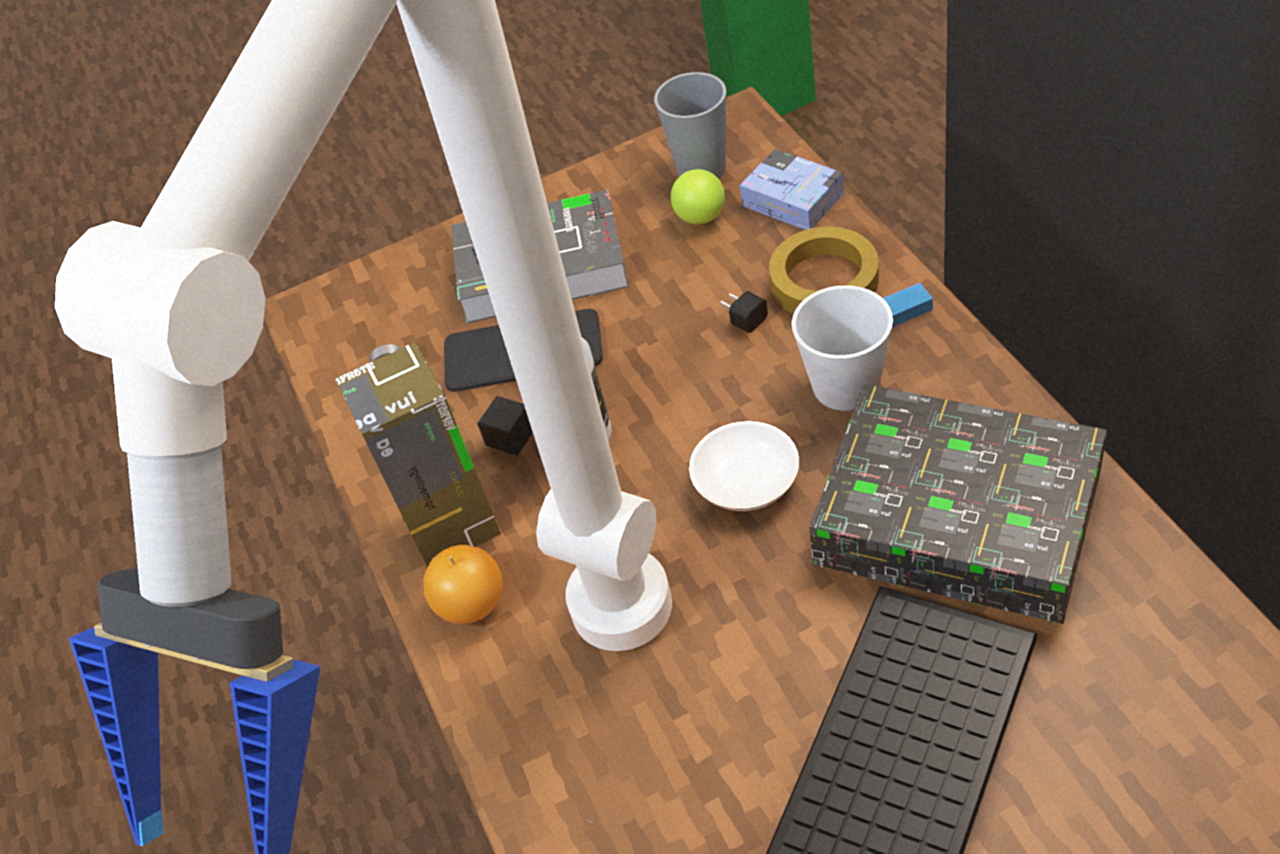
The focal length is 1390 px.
Input: Which of these two is further from the camera: the cup @ [840, 334], point [173, 240]?
Output: Of the pair the cup @ [840, 334] and point [173, 240], the one farther out is the cup @ [840, 334].
Input: I'd like to know how much farther the ball @ [697, 196] is than the box @ [960, 501] from where the camera is.
Output: The distance from the camera to the ball @ [697, 196] exceeds that to the box @ [960, 501] by 0.302 m.
Input: How much is the distance from point [939, 830] to the box @ [960, 501]?
Output: The estimated distance from the box @ [960, 501] to point [939, 830] is 0.268 m.
